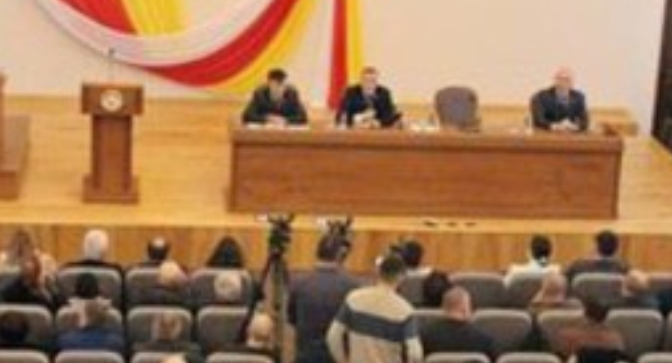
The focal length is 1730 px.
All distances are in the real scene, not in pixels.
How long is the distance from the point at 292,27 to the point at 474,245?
4355 mm

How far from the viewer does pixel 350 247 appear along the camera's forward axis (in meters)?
13.4

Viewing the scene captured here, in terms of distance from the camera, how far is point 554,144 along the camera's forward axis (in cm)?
1382

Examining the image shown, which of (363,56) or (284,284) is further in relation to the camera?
(363,56)

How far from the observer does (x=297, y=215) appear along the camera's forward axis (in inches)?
537

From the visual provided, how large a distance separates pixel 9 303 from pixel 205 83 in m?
7.10

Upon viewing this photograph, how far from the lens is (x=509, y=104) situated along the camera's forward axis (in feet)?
57.3

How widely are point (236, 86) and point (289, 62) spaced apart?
1.90ft

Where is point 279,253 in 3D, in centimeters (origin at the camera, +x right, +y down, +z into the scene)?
(-40, 50, 1204)

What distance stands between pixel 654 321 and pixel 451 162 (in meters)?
3.56

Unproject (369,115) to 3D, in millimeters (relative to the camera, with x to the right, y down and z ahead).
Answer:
(268, -536, 14028)

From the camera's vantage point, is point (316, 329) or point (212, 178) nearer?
point (316, 329)

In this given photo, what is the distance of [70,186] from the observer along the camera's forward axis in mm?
14184

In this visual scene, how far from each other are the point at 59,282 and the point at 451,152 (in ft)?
13.4

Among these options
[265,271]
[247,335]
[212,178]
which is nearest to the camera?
[247,335]

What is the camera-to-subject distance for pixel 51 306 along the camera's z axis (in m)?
10.5

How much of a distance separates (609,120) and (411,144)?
14.0 feet

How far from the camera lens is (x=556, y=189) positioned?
1395 cm

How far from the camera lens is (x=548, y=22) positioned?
1736 centimetres

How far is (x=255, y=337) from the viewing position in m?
9.80

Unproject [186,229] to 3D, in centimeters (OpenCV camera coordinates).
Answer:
(-115, 37, 1332)

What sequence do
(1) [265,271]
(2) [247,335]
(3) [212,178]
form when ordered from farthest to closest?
1. (3) [212,178]
2. (1) [265,271]
3. (2) [247,335]
